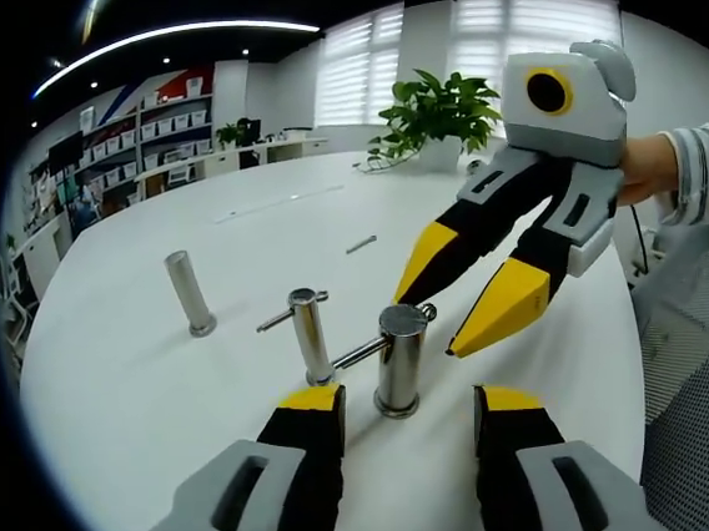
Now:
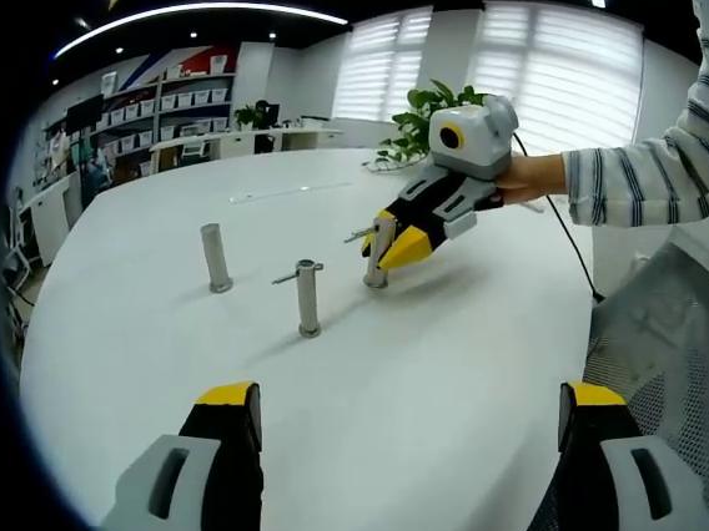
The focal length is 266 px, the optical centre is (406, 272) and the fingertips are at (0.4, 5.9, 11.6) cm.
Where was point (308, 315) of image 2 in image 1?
[316, 362]
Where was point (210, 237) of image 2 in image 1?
[177, 268]
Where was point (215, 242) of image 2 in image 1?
[183, 274]
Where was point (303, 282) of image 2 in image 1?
[301, 321]
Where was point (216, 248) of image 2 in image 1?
[187, 281]
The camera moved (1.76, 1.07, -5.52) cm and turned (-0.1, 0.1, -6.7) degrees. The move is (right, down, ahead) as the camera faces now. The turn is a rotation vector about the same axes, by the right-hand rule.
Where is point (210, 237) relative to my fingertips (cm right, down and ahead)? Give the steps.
In image 1: (177, 268)
Lens distortion: too large to triangulate
Depth by eye: about 18.7 cm
Right of the camera: about -17.4 cm
Down from the camera: about -3.1 cm
Offset = (right, down, depth) - fingertips = (-17.4, -3.1, 18.7) - (0.4, 5.9, 11.6) = (-17.8, -9.0, 7.1) cm
Between the fingers? no
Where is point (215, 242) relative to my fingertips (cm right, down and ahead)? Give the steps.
In image 1: (183, 274)
Lens distortion: too large to triangulate
Depth by eye: about 19.3 cm
Right of the camera: about -17.3 cm
Down from the camera: about -2.7 cm
Offset = (right, down, depth) - fingertips = (-17.3, -2.7, 19.3) - (0.4, 5.9, 11.6) = (-17.7, -8.6, 7.7) cm
Between the fingers? no
